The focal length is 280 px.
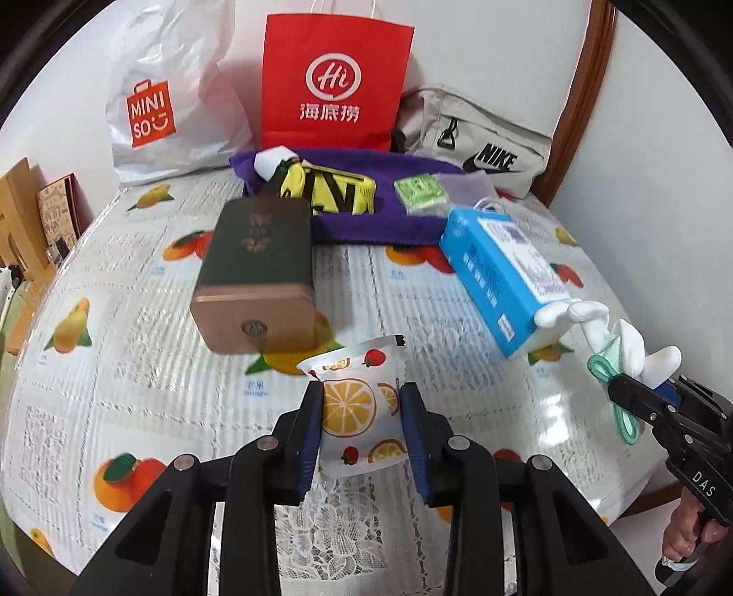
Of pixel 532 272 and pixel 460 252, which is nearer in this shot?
pixel 532 272

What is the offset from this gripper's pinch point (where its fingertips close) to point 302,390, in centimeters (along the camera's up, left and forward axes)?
(-1.5, 4.1, 5.7)

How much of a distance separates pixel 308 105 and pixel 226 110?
0.131 m

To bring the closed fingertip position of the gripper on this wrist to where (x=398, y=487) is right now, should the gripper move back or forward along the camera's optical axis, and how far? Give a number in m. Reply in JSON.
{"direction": "forward", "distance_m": 0.026}

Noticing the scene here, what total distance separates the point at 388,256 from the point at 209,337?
0.634ft

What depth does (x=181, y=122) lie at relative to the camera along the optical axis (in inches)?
10.29

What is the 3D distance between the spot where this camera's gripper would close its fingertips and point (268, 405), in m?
0.081

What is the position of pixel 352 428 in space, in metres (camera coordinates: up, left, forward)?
(-0.047, 0.004, 0.114)

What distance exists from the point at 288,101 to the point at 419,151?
25.2cm

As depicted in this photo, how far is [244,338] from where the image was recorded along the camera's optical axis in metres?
0.182

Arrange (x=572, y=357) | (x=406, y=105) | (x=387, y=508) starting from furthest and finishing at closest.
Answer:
(x=406, y=105)
(x=572, y=357)
(x=387, y=508)

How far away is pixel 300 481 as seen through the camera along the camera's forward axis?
0.228 feet

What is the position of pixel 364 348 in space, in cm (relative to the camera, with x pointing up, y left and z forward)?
(-1.5, -0.1, 13.5)

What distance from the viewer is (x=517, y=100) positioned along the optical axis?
1.466ft

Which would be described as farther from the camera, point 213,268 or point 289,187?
point 289,187

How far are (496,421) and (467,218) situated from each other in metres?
0.196

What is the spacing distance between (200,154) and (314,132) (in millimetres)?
191

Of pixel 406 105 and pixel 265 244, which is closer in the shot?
pixel 265 244

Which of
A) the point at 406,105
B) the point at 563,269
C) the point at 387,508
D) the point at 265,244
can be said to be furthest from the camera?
the point at 406,105

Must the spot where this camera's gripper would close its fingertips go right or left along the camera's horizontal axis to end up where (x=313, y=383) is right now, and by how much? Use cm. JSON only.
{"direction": "left", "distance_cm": 2.1}

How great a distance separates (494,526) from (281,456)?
62 millimetres

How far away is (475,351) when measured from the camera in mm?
234

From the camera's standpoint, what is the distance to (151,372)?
168 millimetres

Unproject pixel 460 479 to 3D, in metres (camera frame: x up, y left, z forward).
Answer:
(-0.045, -0.027, 0.066)

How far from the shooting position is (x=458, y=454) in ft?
0.239

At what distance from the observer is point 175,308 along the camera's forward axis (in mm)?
208

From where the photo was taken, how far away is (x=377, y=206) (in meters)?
0.345
